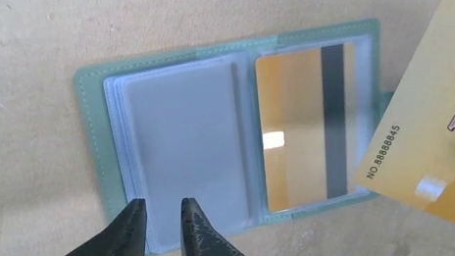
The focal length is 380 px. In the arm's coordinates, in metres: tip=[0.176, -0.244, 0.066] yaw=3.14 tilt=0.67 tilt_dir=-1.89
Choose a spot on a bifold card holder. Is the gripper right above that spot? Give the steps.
Bifold card holder: pixel (254, 127)
Where the gripper would land: (144, 173)
Gap right in the picture ≈ 0.058 m
Gap up in the picture ≈ 0.023 m
Picture right, in the arm's axes = (cos(yaw), sin(yaw)) = (cos(3.14), sin(3.14)) = (-1.000, 0.002)
Picture up, in the arm's axes = (-sin(yaw), cos(yaw)) = (-0.002, -1.000)
Move = gap right × picture right + gap up × picture up = 0.058 × (-1.000, 0.002) + 0.023 × (-0.002, -1.000) = (-0.058, -0.023) m
New position = tip + move = (0.176, -0.244) + (-0.058, -0.023) = (0.118, -0.267) m
Length of the move = √((-0.058)² + (-0.023)²) = 0.062 m
Lined up (within 0.02 m)? 0.062 ≥ 0.02, so no
